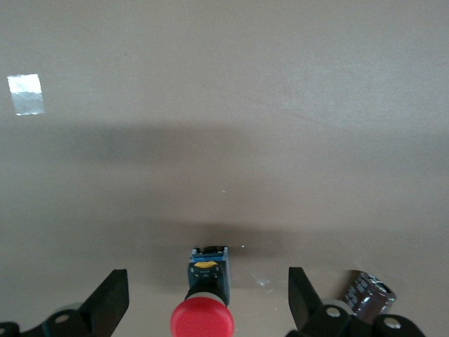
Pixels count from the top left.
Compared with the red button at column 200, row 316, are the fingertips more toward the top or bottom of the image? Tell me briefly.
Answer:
The fingertips are nearer the top of the image than the red button at column 200, row 316.
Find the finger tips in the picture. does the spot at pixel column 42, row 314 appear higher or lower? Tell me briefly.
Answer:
The spot at pixel column 42, row 314 is lower in the picture.
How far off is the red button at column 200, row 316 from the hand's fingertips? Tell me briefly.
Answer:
Right now, the red button at column 200, row 316 is 23 millimeters from the gripper tips.
